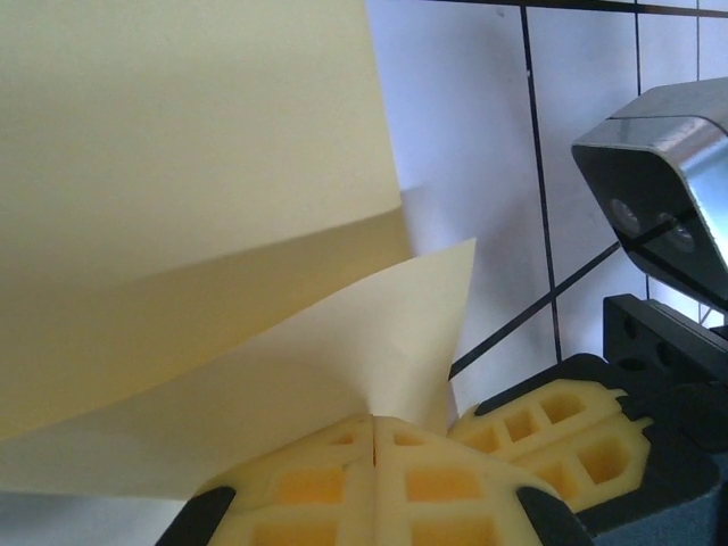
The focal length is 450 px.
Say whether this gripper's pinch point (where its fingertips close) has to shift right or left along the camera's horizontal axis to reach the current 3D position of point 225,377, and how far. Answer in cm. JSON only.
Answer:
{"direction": "left", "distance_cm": 2.5}

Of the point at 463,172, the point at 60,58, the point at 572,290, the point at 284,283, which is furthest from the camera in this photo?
the point at 572,290

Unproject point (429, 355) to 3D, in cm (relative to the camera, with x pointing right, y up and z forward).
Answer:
(1.7, -2.0, 11.5)

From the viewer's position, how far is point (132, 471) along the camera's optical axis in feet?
0.232

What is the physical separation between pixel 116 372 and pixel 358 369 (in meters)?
0.045

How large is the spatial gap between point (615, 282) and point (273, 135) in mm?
183

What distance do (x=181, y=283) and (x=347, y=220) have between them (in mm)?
39

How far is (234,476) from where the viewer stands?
0.068m

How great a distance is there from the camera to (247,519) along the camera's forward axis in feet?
0.189

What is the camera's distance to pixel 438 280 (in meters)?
0.116

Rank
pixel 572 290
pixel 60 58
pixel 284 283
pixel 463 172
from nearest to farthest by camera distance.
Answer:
1. pixel 60 58
2. pixel 284 283
3. pixel 463 172
4. pixel 572 290

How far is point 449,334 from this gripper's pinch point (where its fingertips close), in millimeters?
39

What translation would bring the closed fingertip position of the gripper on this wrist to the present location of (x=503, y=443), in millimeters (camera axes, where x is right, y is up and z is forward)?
(35, -9, 22)

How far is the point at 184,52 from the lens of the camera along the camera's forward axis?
0.076 m

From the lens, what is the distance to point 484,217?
135 mm

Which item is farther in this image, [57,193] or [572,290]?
[572,290]

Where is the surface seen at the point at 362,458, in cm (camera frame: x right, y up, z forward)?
(0.0, -3.0, 7.2)

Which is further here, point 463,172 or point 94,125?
point 463,172

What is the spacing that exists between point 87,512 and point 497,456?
8.9 cm

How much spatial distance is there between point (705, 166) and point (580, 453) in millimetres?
65

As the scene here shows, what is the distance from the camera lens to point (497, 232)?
0.141 meters

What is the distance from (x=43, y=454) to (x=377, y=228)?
7.5 centimetres

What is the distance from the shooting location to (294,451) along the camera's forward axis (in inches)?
2.96

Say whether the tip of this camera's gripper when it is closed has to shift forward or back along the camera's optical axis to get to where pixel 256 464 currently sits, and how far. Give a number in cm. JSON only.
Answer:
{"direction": "back", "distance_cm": 2.3}

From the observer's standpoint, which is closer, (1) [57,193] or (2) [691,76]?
(1) [57,193]

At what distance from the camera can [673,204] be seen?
0.295ft

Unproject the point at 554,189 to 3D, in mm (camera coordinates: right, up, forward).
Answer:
(70, 31, 163)
